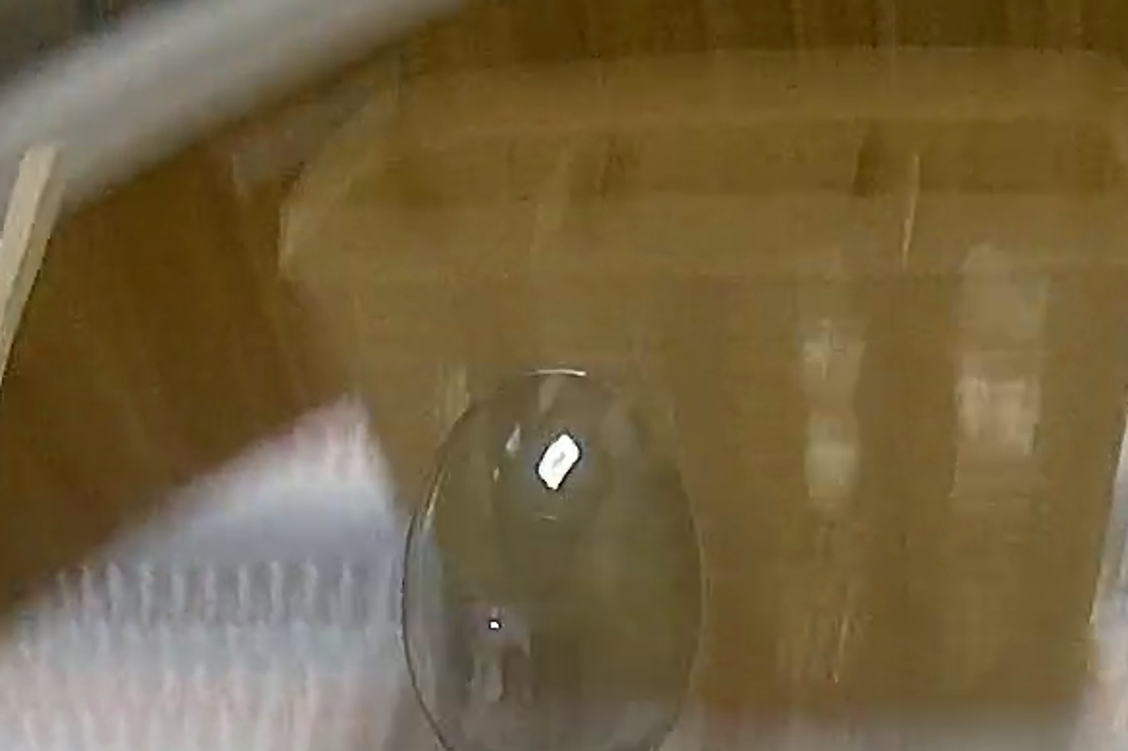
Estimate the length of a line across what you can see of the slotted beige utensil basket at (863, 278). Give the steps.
Real size: about 16.9 cm
Edges: (720, 59), (737, 712)
Size in pixels = sqrt((737 - 720)^2 + (712 - 59)^2) = 653 px
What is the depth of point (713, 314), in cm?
23.0
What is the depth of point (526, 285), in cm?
23.9
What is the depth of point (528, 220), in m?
0.31
